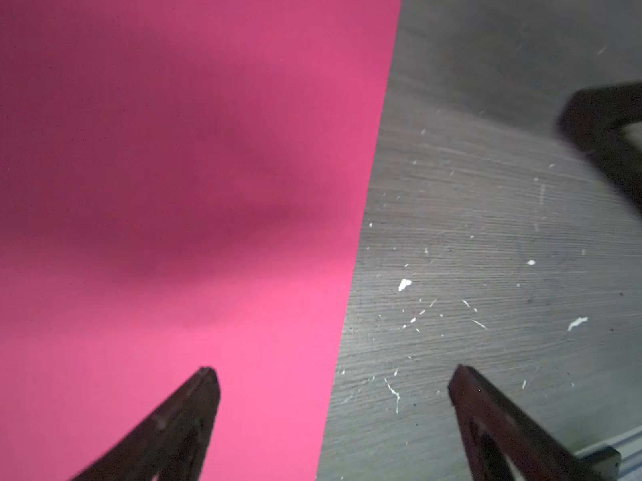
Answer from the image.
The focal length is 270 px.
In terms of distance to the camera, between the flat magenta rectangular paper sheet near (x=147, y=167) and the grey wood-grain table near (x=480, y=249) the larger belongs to the grey wood-grain table.
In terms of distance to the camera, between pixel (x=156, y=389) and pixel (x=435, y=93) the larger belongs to pixel (x=435, y=93).
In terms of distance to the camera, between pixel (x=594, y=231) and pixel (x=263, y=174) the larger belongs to pixel (x=594, y=231).
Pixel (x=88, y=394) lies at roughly 13.1 cm from the camera.
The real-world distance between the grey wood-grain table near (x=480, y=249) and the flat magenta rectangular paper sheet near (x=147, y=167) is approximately 22.7 cm.
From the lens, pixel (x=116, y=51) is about 11.4 cm away.
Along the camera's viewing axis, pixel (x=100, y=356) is 13.0 cm out.
